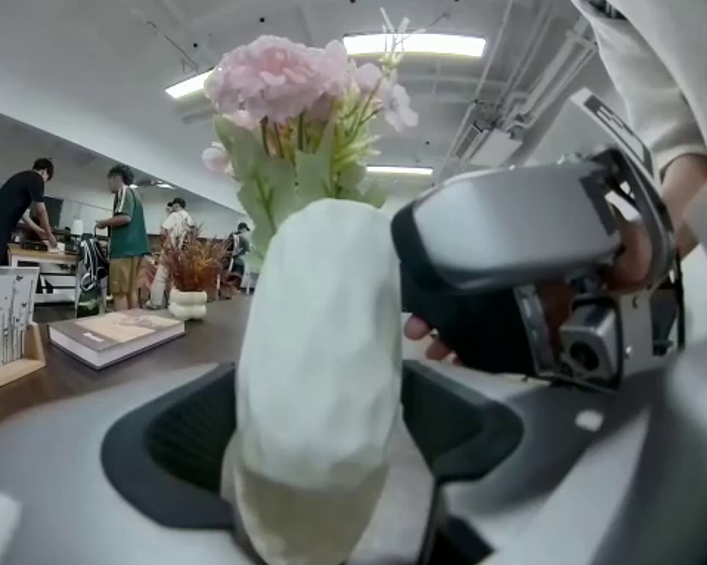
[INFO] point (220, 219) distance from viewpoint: 4.721 metres.
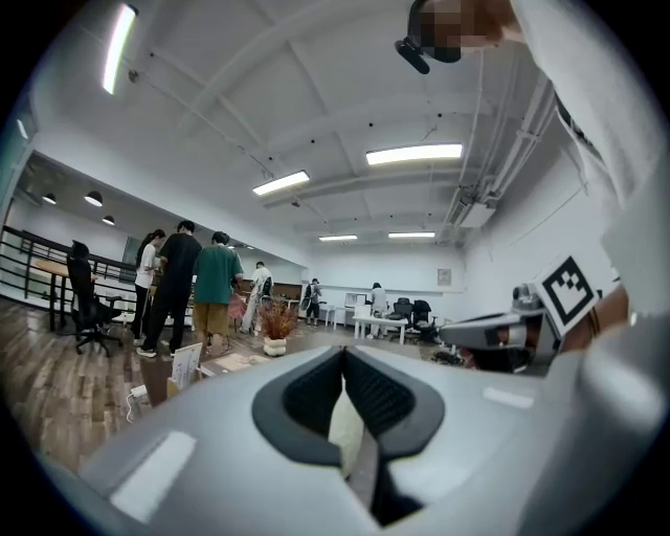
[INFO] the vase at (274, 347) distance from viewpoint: 0.651 metres.
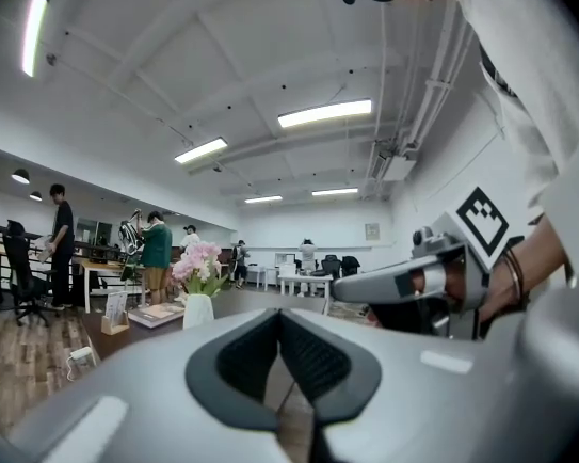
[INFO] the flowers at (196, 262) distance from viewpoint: 0.312 metres.
